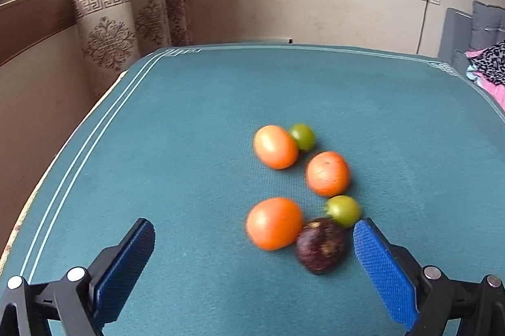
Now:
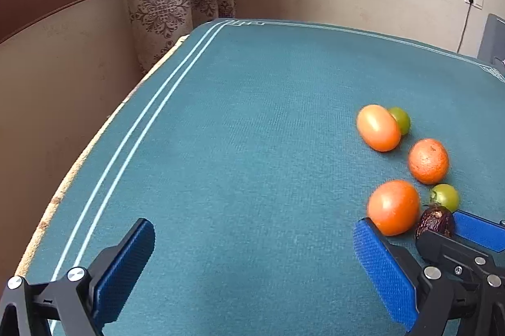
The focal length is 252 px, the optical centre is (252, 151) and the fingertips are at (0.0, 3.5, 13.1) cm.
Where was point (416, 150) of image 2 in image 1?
[311, 164]
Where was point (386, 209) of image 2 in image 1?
[261, 226]
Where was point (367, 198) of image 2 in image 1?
[247, 216]
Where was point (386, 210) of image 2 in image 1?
[260, 227]
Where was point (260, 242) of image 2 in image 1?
[155, 257]
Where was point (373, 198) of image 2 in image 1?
[250, 216]
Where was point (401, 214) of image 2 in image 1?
[277, 230]
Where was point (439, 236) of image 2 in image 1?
[312, 249]
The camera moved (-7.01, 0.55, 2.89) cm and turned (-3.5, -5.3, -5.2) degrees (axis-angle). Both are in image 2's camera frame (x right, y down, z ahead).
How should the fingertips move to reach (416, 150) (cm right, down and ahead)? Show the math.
Match in image 1: (311, 164)
Lens distortion: too large to triangulate
Estimated depth: about 17.9 cm
Right of the camera: about 13.8 cm
Down from the camera: about -0.1 cm
Offset = (right, down, depth) - fingertips = (13.8, -0.1, 17.9) - (0.0, 3.5, 13.1) = (13.8, -3.6, 4.8) cm
Between the fingers? no
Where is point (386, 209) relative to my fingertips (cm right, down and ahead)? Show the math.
Match in image 1: (261, 226)
Lens distortion: too large to triangulate
Estimated depth: about 14.0 cm
Right of the camera: about 8.5 cm
Down from the camera: about 3.7 cm
Offset = (right, down, depth) - fingertips = (8.5, 3.7, 14.0) - (0.0, 3.5, 13.1) = (8.5, 0.2, 0.9) cm
Between the fingers? no
